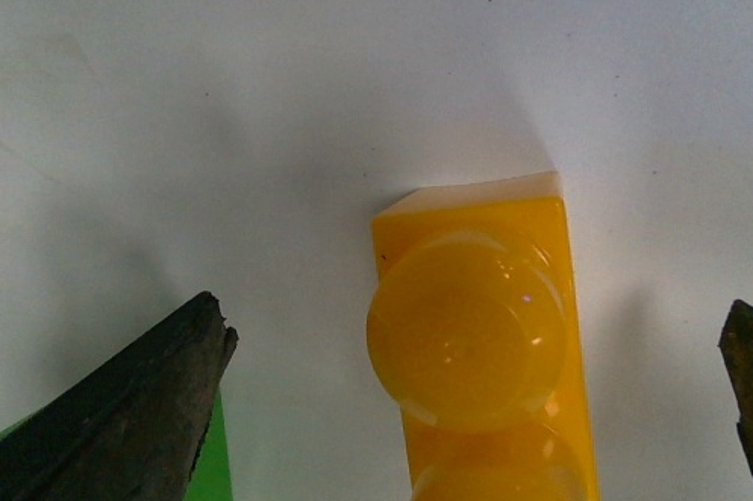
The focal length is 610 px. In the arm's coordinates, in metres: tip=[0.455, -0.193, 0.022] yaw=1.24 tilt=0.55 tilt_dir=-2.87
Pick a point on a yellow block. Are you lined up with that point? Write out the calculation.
Yellow block: at (471, 332)
Where the gripper would land: (469, 314)
Gap right in the image ≈ 0.006 m
Gap up in the image ≈ 0.004 m
Image right, in the arm's axes = (cos(yaw), sin(yaw)) = (cos(1.24), sin(1.24)) = (0.325, 0.946)
Image up, in the arm's axes = (-sin(yaw), cos(yaw)) = (-0.946, 0.325)
Move = gap right * image right + gap up * image up = 0.006 * (0.325, 0.946) + 0.004 * (-0.946, 0.325) = (-0.002, 0.007) m
Target = tip + move = (0.455, -0.193) + (-0.002, 0.007) = (0.453, -0.186) m
Length of the move = sqrt((-0.002)^2 + 0.007^2) = 0.007 m
Lined up (within 0.02 m)? 0.007 < 0.02, so yes
